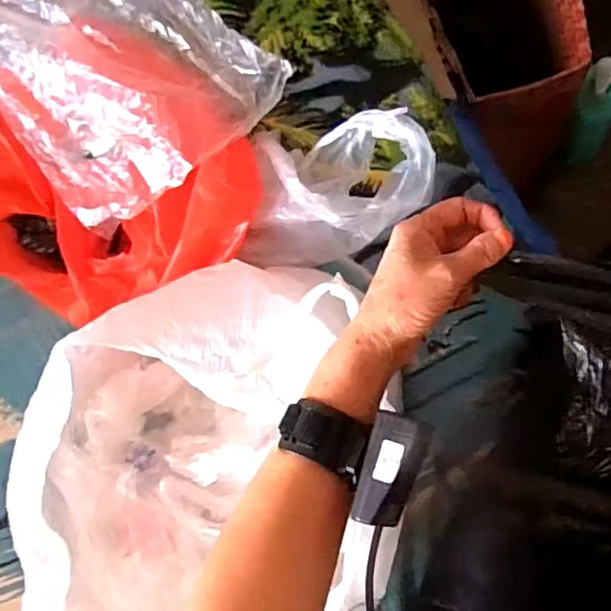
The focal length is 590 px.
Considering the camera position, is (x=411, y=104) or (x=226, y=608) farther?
(x=411, y=104)

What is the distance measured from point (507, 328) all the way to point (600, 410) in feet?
0.55

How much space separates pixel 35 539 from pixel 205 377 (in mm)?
177

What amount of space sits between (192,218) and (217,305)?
0.371 feet

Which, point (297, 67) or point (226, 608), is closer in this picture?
point (226, 608)

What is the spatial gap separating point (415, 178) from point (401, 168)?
13 mm

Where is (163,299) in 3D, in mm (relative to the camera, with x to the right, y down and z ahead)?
(-102, -2, 471)

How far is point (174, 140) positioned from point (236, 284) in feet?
0.39

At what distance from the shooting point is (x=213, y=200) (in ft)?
1.74

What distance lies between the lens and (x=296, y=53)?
0.60 metres

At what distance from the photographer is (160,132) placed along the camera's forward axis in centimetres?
49.0

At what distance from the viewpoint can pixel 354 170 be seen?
0.53 m

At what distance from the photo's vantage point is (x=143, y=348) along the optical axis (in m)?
0.40

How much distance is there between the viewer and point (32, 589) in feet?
1.43

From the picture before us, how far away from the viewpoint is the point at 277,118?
604 millimetres

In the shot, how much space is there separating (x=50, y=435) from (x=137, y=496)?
0.471 ft

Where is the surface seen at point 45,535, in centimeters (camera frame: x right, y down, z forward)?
(-17.8, 16.5, 44.1)

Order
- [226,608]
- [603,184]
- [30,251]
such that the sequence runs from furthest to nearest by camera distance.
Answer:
[603,184] > [30,251] > [226,608]

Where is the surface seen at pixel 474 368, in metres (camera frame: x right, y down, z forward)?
(0.163, 0.061, 0.537)

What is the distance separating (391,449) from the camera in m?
0.35

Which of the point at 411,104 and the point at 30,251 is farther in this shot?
the point at 30,251

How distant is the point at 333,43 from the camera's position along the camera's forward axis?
586 mm

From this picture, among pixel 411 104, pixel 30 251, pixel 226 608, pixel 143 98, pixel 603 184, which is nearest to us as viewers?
pixel 226 608
